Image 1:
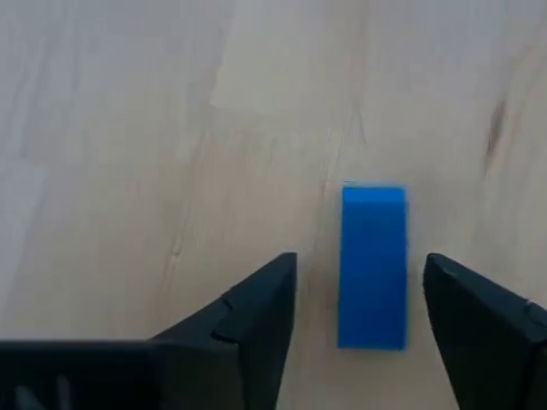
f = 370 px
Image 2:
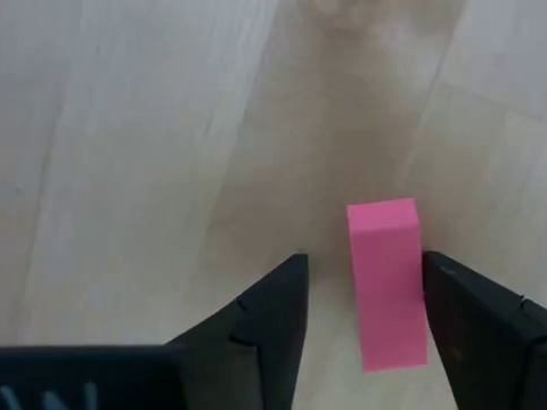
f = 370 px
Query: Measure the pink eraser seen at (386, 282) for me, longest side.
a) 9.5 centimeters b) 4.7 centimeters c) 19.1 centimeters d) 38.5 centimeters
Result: b
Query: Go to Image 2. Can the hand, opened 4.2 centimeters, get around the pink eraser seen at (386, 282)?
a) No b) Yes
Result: b
